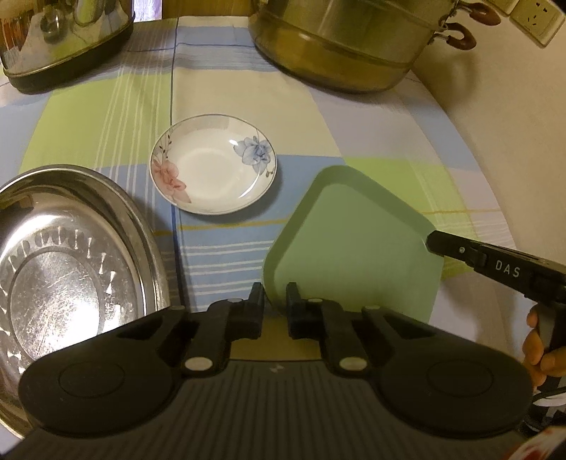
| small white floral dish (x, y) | x=212, y=170 |
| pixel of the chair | Not in frame |
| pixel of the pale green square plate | x=353, y=247 |
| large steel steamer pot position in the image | x=347, y=42 |
